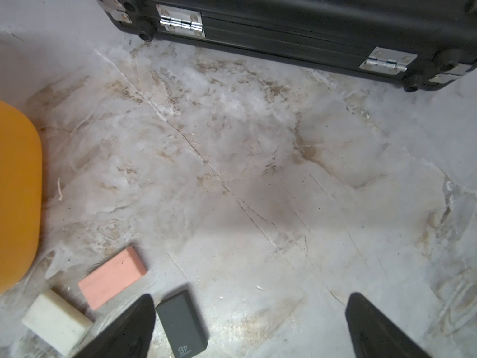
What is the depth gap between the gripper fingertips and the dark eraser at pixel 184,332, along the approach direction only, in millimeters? ~36 millimeters
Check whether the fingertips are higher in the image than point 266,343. yes
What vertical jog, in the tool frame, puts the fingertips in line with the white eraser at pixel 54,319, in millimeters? 69 millimeters down
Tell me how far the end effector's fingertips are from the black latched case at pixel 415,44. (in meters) ~0.189 meters
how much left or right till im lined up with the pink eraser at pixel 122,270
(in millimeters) 103 millimeters to the left
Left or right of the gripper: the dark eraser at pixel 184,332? left
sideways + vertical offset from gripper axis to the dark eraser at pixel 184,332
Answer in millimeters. 53 millimeters to the left, then 80 millimeters down
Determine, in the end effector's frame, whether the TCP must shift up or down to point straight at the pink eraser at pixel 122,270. down
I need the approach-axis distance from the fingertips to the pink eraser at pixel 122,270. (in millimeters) ~57 millimeters
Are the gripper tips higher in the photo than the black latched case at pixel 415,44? no
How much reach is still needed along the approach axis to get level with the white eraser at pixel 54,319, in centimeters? ~3.7 centimeters
